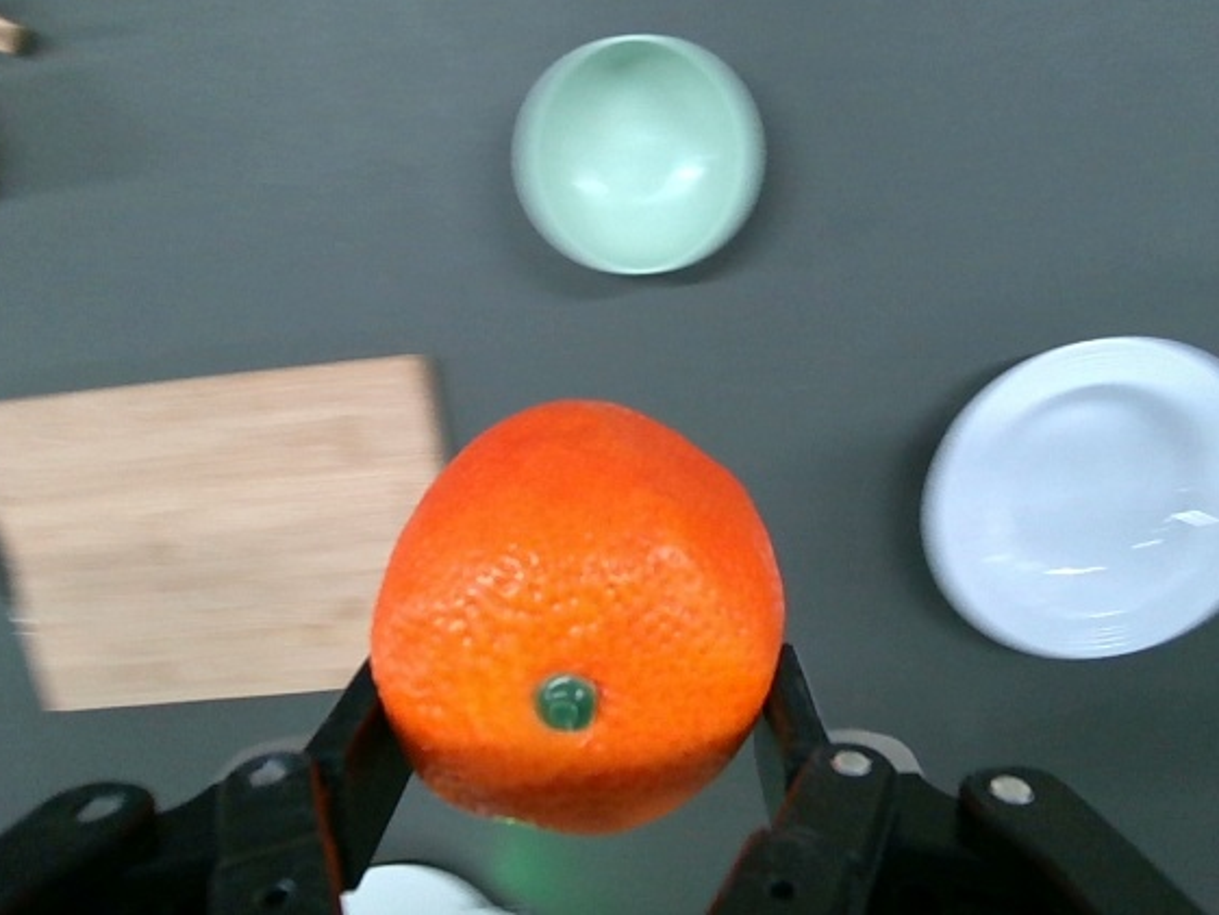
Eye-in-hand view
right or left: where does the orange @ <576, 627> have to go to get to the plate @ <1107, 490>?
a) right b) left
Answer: a
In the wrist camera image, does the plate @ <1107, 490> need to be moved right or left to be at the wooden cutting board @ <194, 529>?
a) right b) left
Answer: b
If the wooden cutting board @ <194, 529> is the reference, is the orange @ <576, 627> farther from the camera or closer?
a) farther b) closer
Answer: b
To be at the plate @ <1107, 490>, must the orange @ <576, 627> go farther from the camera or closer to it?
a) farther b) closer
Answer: a
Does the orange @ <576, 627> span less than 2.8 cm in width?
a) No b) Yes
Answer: a
